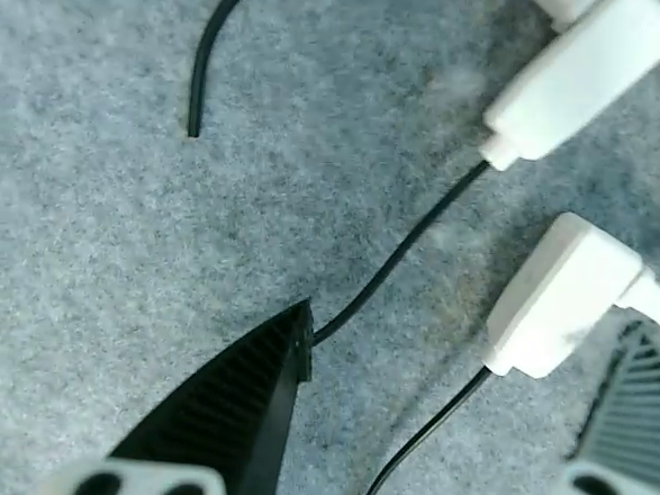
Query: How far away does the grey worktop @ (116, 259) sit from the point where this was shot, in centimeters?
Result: 18.1
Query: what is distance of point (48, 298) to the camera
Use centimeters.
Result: 18.7
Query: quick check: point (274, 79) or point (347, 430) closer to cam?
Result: point (274, 79)
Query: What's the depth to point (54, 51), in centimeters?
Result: 16.7
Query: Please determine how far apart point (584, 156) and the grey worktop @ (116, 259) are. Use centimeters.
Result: 16.4
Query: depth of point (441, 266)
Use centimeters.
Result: 18.1
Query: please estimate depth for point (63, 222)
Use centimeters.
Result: 18.0
